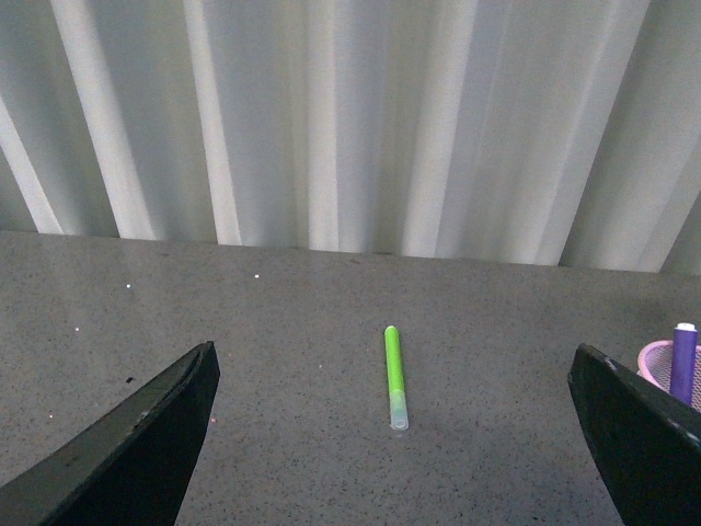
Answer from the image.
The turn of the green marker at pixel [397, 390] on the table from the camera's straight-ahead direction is 1 deg.
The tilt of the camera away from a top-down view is 59 deg.
